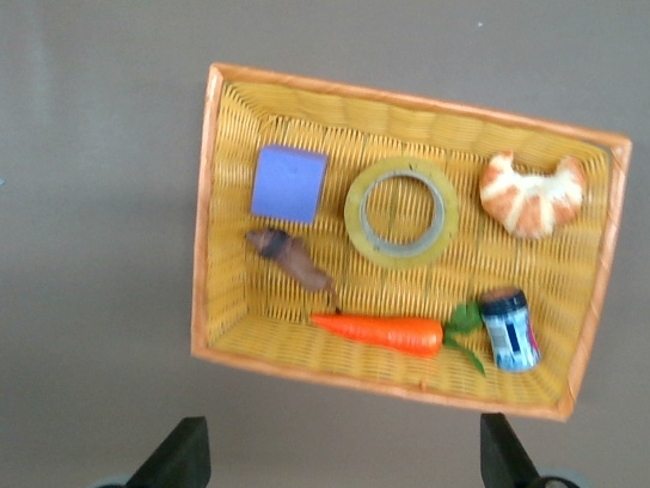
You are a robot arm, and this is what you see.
pre-approach TCP alignment for the croissant at 529,203 (cm) ... 16.0 to the right, then 7.4 up
pre-approach TCP alignment for the purple block at 290,174 (cm) ... 6.5 to the left, then 10.1 up
pre-approach TCP alignment for the tape at 415,254 (cm) ... 5.1 to the right, then 2.5 up
the purple block at 290,174 distance along gripper axis (cm) ... 27.5
range to the small can at 506,313 from gripper tips (cm) ... 33.4
end effector to the croissant at 529,203 axial (cm) ... 28.6
remaining TCP advance to the yellow tray at 250,325 (cm) ... 32.8
